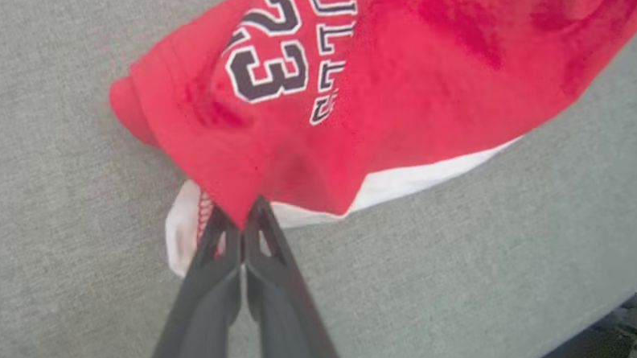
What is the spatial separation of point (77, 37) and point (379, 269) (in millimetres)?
174

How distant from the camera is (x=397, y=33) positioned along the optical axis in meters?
0.197

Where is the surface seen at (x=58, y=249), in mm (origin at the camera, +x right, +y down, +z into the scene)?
(-105, 29, 144)

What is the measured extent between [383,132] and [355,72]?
3.1 centimetres

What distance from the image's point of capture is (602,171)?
0.242 m

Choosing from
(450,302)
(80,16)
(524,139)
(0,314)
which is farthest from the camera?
(524,139)

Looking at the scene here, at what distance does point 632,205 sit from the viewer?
24.6 cm

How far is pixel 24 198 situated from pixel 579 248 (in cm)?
27.1

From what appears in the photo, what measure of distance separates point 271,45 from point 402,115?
0.086 meters

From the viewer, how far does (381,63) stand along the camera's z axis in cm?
19.2

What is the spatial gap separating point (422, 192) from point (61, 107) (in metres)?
0.171

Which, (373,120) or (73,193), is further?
(373,120)

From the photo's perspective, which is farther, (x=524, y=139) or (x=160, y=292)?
(x=524, y=139)

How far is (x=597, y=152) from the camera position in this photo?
0.797ft

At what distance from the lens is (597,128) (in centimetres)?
24.5

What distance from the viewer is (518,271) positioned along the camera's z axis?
21.5 cm

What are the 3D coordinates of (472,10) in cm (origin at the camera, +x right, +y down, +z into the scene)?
(7.3, -8.0, 20.0)

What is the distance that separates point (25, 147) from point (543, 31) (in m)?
0.247

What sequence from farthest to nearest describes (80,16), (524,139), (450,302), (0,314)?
(524,139), (450,302), (80,16), (0,314)

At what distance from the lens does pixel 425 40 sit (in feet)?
0.655

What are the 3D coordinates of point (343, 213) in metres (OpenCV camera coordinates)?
(0.011, 0.015, 0.177)

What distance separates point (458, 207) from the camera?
20.8 centimetres

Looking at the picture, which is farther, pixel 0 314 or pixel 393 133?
pixel 393 133
